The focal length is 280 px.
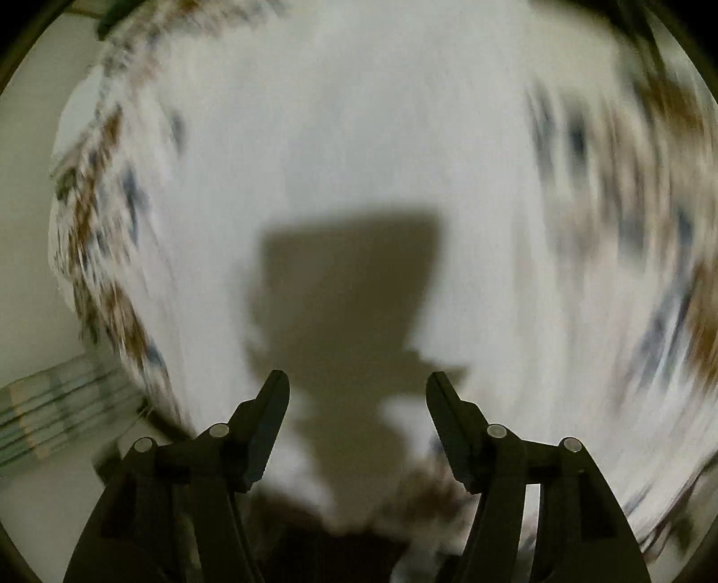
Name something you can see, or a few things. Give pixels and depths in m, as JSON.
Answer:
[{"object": "blanket", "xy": [350, 157], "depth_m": 0.042}]

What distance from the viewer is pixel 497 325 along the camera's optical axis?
4.1 centimetres

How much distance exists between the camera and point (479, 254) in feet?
0.130

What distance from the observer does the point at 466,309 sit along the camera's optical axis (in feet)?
0.137

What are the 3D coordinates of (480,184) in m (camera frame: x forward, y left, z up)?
(0.037, -0.019, 0.019)

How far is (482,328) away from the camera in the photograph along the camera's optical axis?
1.64 inches

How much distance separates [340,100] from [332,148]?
1.0cm

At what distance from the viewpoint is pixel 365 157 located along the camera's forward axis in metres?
0.041

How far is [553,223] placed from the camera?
0.115 ft

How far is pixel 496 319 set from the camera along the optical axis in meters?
0.041

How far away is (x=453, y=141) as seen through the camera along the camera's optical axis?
0.121 ft

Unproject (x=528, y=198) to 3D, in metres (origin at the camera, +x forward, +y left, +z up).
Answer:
(0.035, -0.027, 0.017)

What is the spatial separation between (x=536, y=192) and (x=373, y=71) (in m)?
0.036

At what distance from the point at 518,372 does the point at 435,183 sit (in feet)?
0.114
